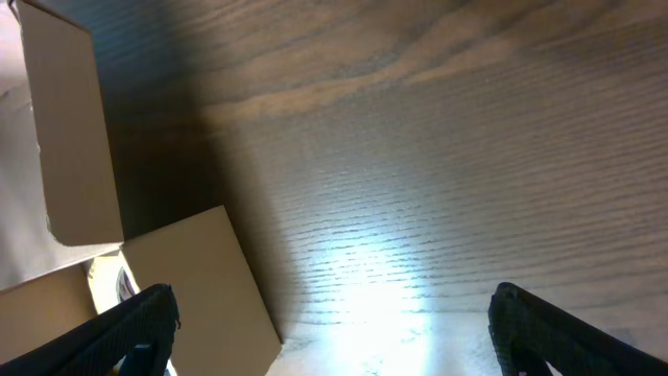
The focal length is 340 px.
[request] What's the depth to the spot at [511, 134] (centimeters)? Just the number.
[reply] 20.7
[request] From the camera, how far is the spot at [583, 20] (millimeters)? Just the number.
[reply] 185
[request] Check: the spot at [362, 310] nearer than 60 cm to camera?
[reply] yes
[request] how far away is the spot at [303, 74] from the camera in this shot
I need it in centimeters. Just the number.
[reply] 23.8
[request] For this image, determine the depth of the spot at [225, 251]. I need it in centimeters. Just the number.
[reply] 26.2
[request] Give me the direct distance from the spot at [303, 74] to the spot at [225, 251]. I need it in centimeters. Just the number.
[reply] 14.5
